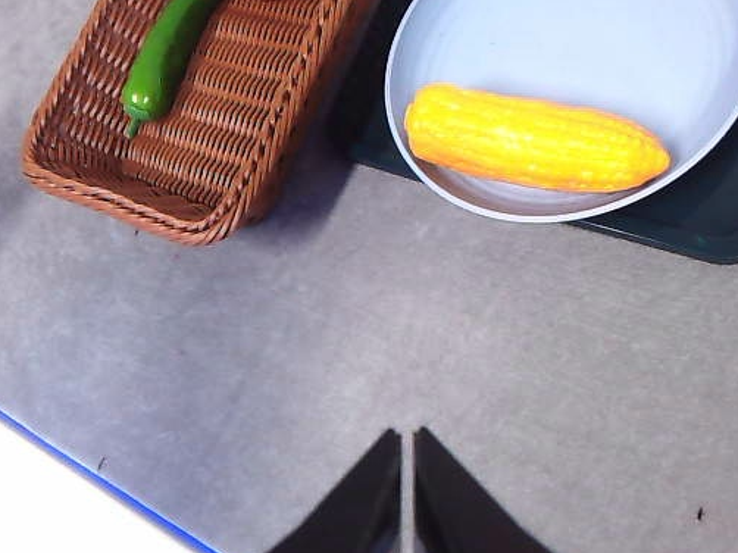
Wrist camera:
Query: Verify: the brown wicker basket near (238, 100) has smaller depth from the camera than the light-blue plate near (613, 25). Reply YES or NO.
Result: NO
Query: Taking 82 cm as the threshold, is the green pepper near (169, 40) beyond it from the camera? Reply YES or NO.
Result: NO
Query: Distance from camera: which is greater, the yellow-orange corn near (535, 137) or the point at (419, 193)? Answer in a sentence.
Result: That would be the point at (419, 193).
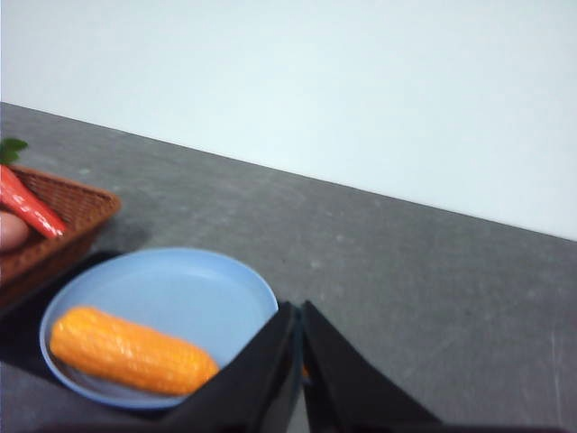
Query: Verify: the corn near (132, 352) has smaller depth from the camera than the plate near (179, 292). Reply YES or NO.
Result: YES
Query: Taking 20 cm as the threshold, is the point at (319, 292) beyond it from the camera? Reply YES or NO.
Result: YES
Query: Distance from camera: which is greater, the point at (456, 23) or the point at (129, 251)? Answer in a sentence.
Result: That would be the point at (456, 23).
